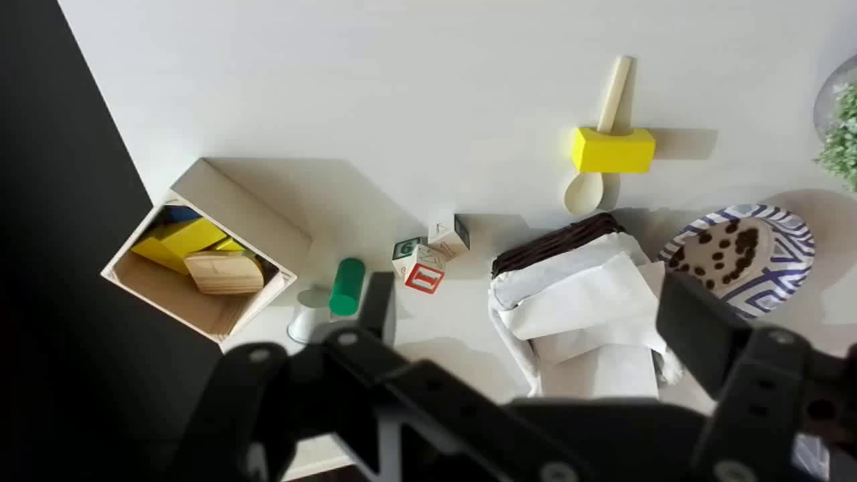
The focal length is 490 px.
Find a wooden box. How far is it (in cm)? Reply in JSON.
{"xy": [244, 221], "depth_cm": 46.2}
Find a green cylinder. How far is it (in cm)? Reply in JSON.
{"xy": [347, 286], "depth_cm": 50.1}
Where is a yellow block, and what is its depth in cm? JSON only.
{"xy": [614, 150], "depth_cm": 41.8}
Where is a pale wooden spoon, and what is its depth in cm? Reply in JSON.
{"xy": [614, 94], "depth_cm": 41.3}
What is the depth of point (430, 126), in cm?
43.7
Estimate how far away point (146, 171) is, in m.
0.469
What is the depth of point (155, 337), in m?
1.048
